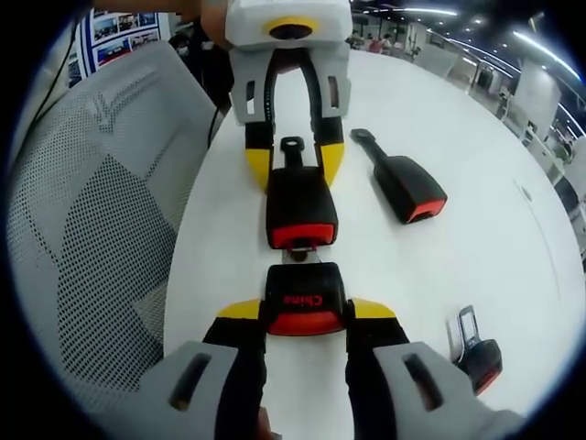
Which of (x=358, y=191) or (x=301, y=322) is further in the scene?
(x=358, y=191)

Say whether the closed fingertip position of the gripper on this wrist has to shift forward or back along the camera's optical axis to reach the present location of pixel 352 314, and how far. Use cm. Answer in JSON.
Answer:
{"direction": "back", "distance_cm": 3.6}

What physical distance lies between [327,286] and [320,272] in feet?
0.035

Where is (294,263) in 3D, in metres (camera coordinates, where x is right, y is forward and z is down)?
(-0.003, 0.139, 0.031)

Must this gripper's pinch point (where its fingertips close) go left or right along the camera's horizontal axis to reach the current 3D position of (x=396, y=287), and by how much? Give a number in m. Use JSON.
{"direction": "right", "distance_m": 0.074}

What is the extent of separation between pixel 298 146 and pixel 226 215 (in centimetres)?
11.6

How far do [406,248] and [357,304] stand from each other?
8.8 centimetres

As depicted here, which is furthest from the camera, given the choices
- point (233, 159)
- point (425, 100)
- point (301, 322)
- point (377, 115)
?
point (425, 100)

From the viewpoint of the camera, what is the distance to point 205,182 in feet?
0.665

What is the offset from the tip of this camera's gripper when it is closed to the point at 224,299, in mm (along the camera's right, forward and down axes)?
(-60, 5, -3)

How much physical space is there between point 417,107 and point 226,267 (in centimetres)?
46.7

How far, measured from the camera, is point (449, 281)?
133mm

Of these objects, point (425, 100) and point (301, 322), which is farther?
point (425, 100)

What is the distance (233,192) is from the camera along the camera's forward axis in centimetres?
19.3

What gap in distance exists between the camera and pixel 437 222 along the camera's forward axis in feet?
0.563

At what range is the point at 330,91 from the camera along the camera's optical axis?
13.1cm

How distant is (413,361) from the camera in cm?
4.8

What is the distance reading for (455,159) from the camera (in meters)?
0.228

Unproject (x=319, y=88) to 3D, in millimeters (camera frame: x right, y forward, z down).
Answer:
(16, 128, -104)

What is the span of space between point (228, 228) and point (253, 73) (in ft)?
0.433

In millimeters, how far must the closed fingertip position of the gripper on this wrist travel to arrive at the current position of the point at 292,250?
43

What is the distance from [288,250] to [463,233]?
197 mm

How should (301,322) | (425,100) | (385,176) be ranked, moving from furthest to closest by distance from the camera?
(425,100) > (385,176) > (301,322)

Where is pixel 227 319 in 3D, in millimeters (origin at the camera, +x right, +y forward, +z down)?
(-35, 82, 48)

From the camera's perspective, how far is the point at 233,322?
81mm

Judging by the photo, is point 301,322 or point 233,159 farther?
point 233,159

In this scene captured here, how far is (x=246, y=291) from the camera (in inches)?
5.30
